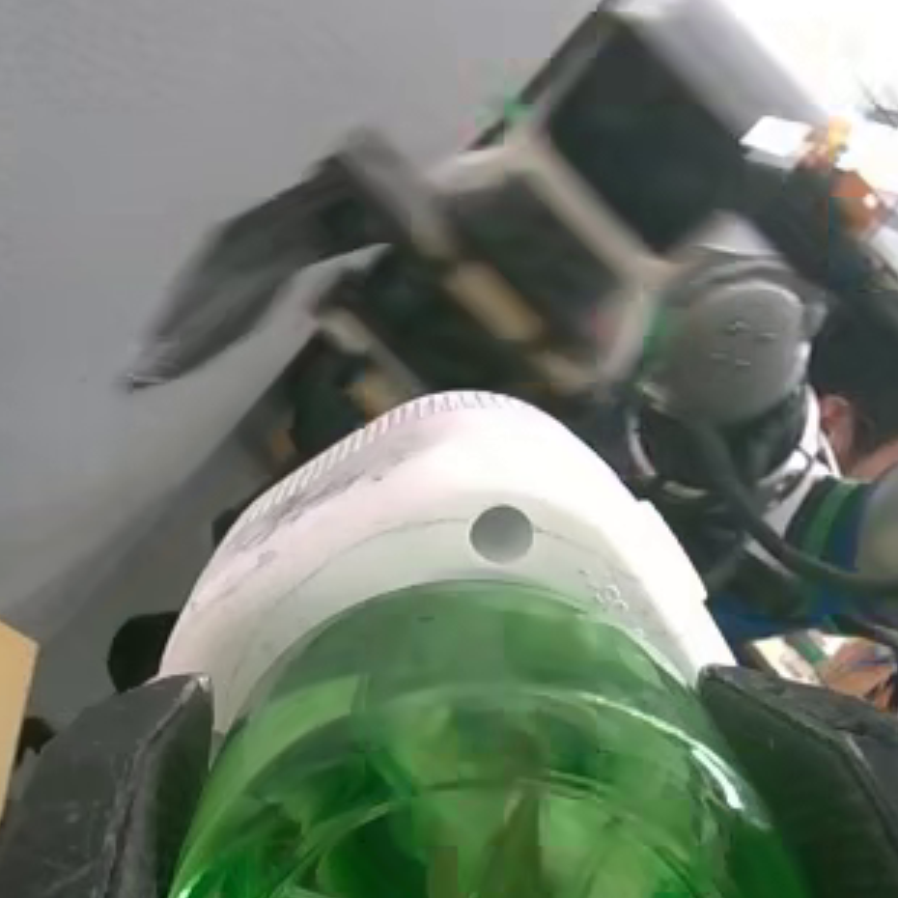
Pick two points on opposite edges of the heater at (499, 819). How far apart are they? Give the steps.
Physical span ≈ 3.9 cm
Edges: (195, 819), (771, 819)
Span in the image = 771 - 195 = 576 px
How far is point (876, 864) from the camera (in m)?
0.069
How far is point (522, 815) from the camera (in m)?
0.075
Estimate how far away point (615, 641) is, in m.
0.089
